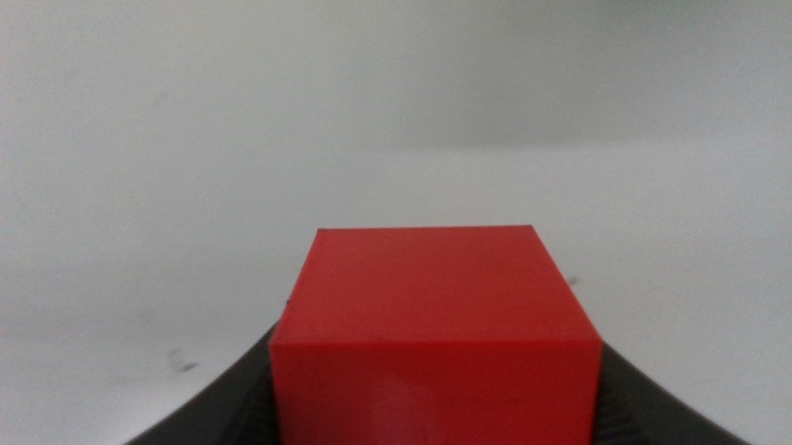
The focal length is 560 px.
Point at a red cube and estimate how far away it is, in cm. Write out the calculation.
Pixel: (436, 333)
Edge pixels: (272, 335), (598, 335)
Size in the image = 598 - 272 = 326 px
True size ~ 5.6 cm
Distance = focal length * true size / size in the image = 560 * 5.6 / 326 = 9.6 cm
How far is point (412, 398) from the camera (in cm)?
9.1
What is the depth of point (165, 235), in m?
0.206
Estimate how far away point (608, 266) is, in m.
0.199
